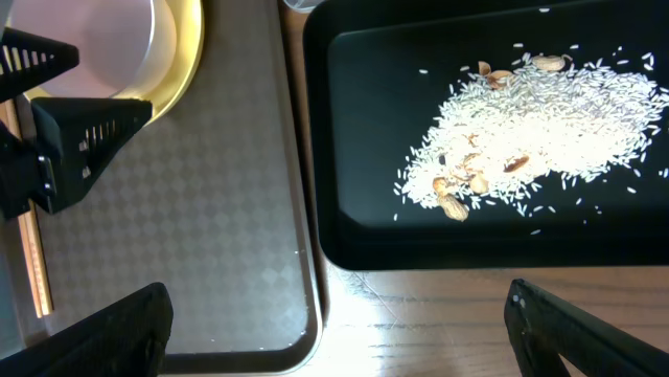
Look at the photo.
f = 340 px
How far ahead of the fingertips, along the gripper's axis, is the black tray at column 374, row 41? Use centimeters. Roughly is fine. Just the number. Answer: 21
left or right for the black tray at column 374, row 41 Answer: right
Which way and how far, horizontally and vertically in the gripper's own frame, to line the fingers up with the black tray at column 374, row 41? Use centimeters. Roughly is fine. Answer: right 3, then up 6
